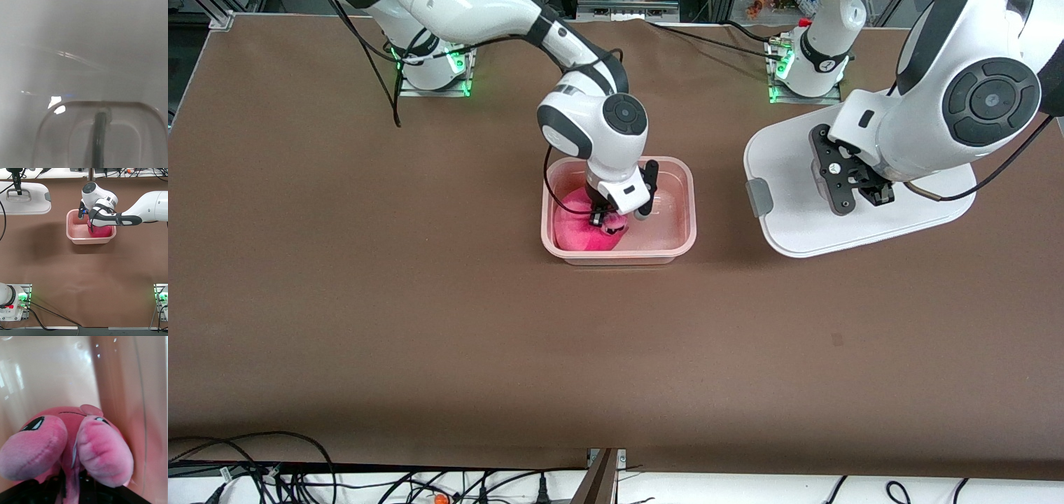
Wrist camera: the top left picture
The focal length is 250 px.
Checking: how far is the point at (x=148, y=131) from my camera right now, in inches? 7.3 inches.
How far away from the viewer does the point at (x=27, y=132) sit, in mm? 185 millimetres.
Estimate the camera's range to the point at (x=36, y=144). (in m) 0.186 metres.
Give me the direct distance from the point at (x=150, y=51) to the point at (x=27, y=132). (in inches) 4.2 inches.
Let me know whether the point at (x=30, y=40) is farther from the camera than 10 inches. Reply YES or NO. NO.
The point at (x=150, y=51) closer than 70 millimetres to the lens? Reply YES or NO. NO.
